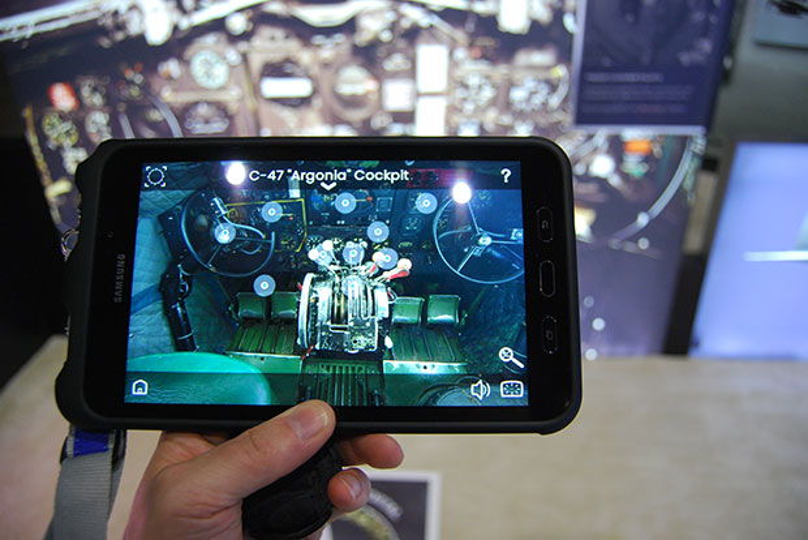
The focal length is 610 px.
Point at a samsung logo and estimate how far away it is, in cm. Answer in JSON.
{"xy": [119, 278], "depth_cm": 27.3}
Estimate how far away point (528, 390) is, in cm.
27.4
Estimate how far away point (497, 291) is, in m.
0.279
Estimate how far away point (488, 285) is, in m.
0.279
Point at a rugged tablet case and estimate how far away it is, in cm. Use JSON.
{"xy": [84, 301], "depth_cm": 26.6}
